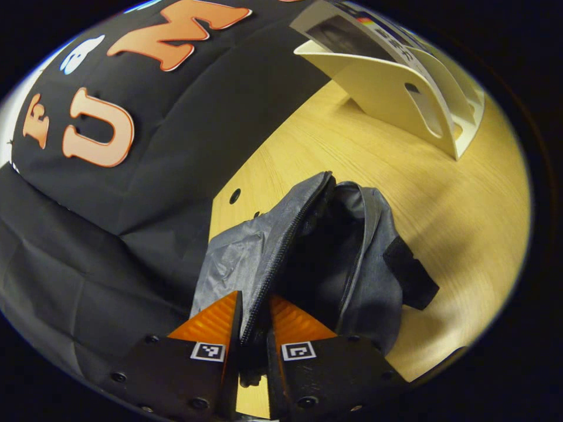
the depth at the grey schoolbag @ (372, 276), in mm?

about 168mm

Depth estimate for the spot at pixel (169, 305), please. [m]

about 0.602m

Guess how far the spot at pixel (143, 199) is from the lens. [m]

about 0.605m

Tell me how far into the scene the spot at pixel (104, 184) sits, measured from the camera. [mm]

about 492mm

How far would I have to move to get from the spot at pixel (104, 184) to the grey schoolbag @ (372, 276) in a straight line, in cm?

about 88.2cm

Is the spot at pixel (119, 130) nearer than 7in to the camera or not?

no

